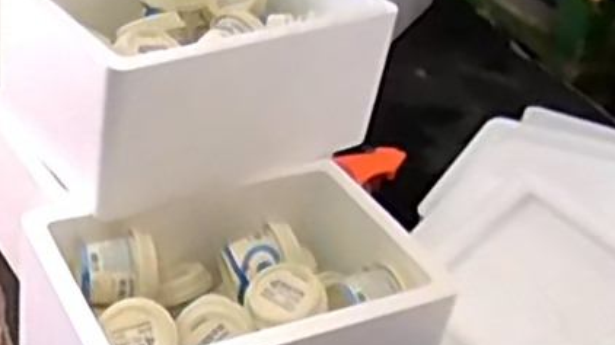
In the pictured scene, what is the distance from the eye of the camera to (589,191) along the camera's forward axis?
105.0cm

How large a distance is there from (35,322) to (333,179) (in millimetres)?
318

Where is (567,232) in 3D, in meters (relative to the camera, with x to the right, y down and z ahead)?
(0.251, 0.058, 0.970)

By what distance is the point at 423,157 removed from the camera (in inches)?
50.57

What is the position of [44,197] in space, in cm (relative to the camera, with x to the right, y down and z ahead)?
(-24.6, 2.4, 85.1)

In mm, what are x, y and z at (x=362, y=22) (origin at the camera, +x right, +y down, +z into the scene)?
(51, -145, 917)

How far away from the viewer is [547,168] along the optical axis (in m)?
1.093

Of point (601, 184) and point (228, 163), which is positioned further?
point (601, 184)

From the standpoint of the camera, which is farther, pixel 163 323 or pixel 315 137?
pixel 315 137

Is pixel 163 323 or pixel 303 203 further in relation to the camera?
pixel 303 203

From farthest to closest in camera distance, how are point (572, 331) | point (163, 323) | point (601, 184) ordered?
point (601, 184)
point (572, 331)
point (163, 323)

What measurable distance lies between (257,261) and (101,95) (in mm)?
215

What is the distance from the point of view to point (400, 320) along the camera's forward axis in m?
0.914

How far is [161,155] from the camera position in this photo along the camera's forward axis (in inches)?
33.50

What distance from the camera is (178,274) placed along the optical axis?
0.907 m

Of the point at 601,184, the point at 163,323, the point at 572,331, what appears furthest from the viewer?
the point at 601,184

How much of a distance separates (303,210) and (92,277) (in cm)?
23.4

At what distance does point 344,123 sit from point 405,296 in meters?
0.224

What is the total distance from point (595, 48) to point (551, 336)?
3.055ft

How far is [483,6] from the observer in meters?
1.871

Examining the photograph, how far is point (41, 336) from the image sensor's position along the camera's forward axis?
85.8 cm

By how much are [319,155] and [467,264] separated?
7.20 inches

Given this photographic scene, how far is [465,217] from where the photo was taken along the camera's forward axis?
1041 millimetres
